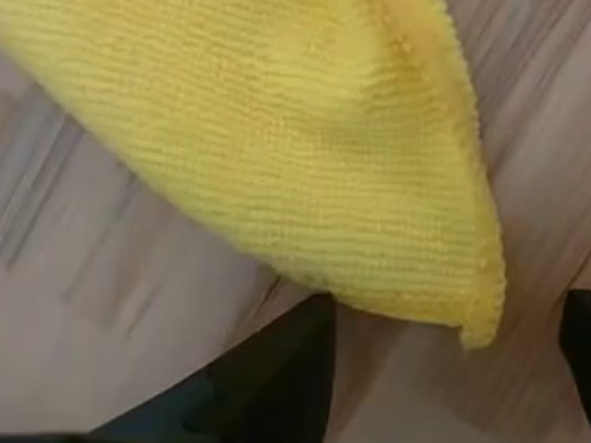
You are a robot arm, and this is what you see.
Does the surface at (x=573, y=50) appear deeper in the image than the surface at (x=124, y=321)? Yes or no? No.
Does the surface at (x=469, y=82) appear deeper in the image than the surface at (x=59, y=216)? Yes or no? No.
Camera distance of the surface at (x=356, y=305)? Around 4.1 inches.
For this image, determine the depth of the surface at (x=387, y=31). Around 3.8 inches.
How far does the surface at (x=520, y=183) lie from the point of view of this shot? Around 3.8 inches.
